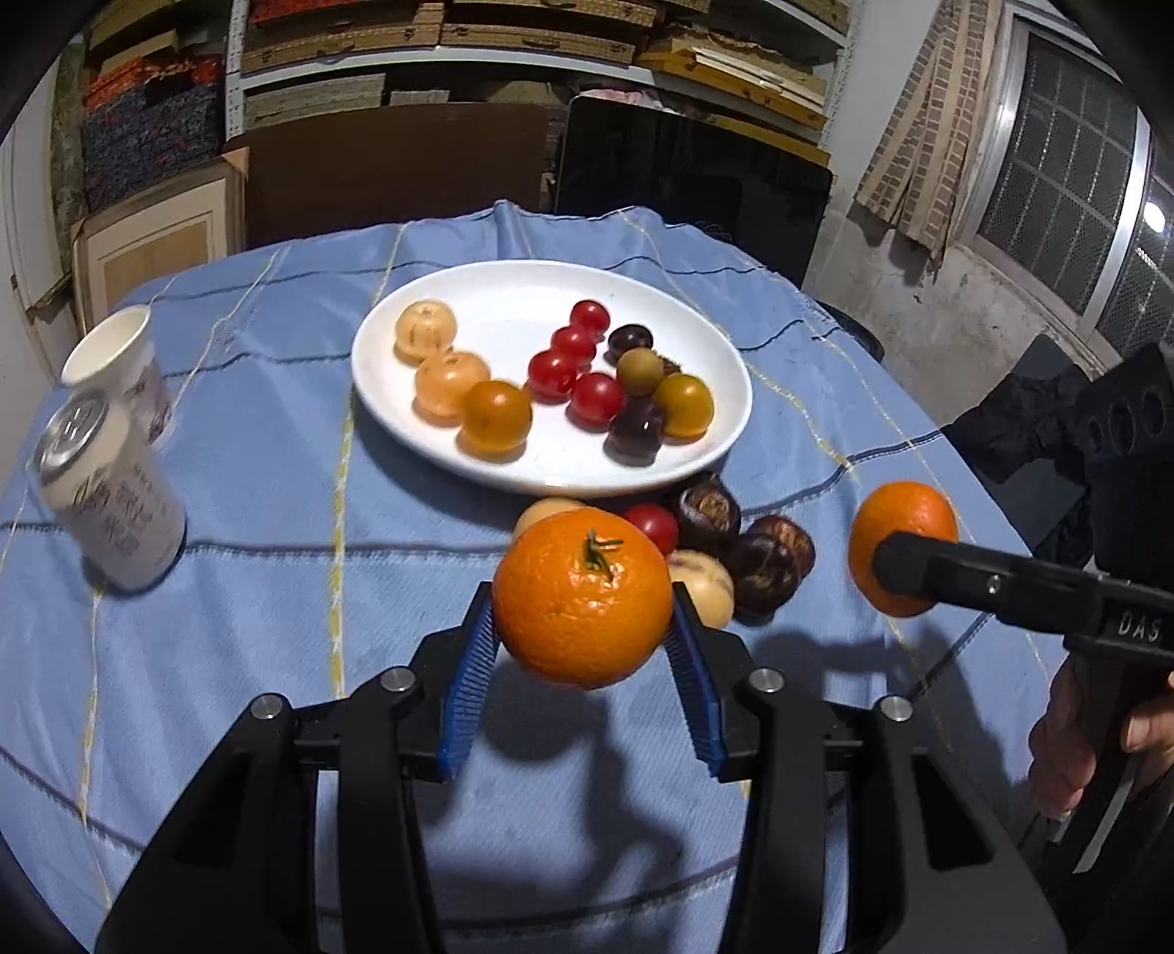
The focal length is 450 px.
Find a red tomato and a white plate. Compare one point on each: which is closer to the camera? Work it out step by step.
Red tomato: pixel (662, 525), depth ≈ 20.4 cm
White plate: pixel (507, 306), depth ≈ 34.0 cm
Compare the depths: 20.4 < 34.0
Closer: red tomato
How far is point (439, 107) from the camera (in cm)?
81.9
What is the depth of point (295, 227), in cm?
88.3
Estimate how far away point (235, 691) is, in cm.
13.5
